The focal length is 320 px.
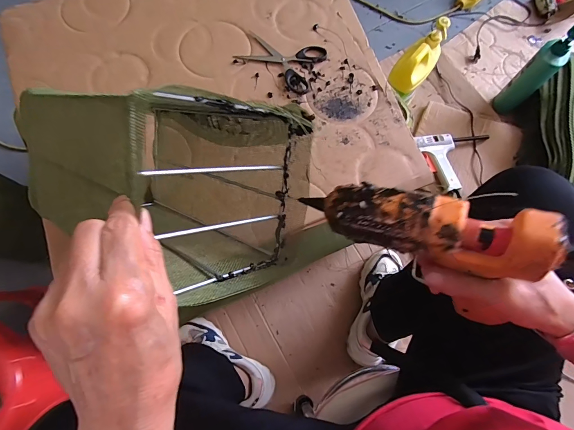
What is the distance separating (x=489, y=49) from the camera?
0.990 m

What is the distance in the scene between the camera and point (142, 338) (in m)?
0.159

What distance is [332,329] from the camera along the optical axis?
0.748 metres

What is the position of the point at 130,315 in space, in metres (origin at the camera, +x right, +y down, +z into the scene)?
(-0.072, 0.047, 0.150)

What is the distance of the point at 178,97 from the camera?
0.204 metres

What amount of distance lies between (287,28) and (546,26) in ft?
3.204

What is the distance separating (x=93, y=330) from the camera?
0.479 feet

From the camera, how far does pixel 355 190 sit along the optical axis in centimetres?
26.3

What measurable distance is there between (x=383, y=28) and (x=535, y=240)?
3.353 feet

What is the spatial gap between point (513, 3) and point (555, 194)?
101.2 centimetres

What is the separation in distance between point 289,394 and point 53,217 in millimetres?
570

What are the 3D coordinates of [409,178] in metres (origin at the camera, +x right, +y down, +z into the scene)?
(0.184, -0.054, 0.487)

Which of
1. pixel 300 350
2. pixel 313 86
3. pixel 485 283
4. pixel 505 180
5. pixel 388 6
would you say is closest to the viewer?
pixel 485 283

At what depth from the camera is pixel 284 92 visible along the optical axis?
528 mm

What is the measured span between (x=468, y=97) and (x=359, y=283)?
2.019ft

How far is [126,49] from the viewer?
0.543 m

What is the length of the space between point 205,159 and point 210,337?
1.258 ft

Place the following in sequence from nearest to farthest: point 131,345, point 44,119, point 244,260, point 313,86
point 131,345 → point 244,260 → point 44,119 → point 313,86

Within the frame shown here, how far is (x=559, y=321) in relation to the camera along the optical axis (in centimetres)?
24.2

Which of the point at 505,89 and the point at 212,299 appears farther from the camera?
the point at 505,89

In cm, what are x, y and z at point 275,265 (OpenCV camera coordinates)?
(-1.1, 4.9, 31.2)

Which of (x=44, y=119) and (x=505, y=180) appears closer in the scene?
(x=44, y=119)
